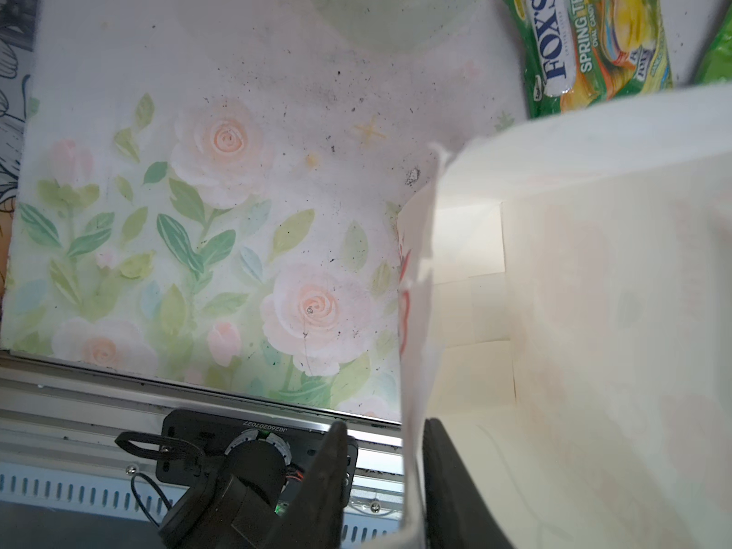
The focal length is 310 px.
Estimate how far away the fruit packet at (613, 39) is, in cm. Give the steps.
Physical size: about 13.2 cm
Edge pixels: (526, 57), (663, 29)
Size in pixels = sqrt((663 - 526)^2 + (57 - 29)^2) = 140 px
Distance = focal length * physical size / size in pixels = 310 * 13.2 / 140 = 29.2 cm
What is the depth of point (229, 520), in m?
0.217
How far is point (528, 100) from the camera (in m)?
0.316
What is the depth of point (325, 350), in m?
0.325
